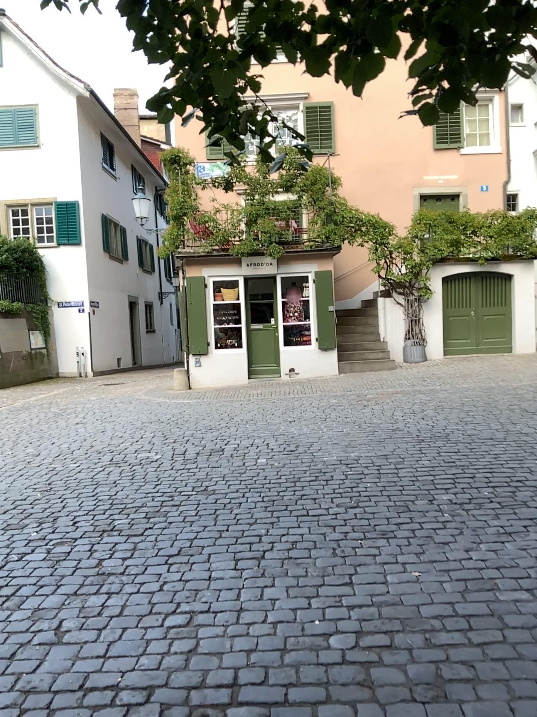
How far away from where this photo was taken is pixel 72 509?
16.0 ft

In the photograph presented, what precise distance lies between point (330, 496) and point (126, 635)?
2.28 metres

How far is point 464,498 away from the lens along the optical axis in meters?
4.49

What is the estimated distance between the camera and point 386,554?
12.0 ft

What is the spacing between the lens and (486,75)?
2.38 meters

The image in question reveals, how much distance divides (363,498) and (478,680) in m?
2.29

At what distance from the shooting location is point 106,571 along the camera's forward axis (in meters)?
3.64

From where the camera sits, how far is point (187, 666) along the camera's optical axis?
8.57ft

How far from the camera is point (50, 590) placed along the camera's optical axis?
3422 mm

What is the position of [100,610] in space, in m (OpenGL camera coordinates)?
(-0.90, -1.35, -3.15)

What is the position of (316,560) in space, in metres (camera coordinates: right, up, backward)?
(0.28, -1.24, -3.63)

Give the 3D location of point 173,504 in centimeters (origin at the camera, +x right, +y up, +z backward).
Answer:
(-79, -121, -489)

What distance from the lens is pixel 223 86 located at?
2.23 meters

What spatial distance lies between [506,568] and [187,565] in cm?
187

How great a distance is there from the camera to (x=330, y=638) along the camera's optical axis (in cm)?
277
